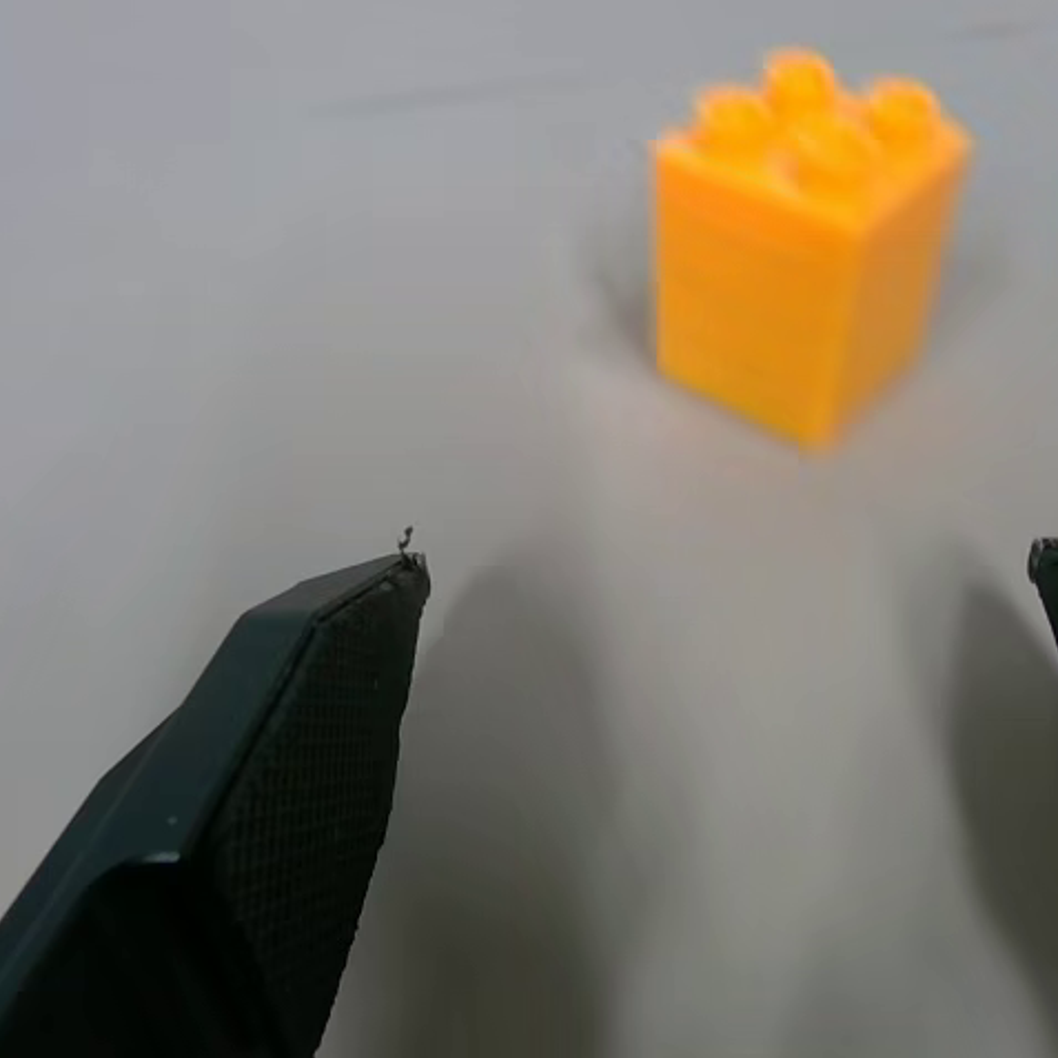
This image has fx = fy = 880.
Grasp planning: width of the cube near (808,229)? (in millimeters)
41
